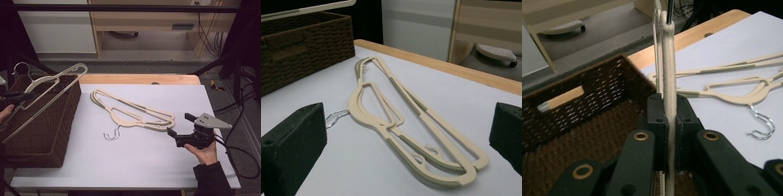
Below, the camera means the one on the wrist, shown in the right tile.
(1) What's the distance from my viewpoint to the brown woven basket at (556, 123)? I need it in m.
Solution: About 0.332 m.
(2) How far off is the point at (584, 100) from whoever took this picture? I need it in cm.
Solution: Depth: 34.1 cm.
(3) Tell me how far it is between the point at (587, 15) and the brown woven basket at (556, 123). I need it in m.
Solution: Around 1.244 m, point to point.
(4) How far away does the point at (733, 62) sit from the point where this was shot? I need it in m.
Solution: Close to 0.491 m.
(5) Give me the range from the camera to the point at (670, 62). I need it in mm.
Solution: Maybe 83 mm.
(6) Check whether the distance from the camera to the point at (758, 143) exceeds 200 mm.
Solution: Yes.
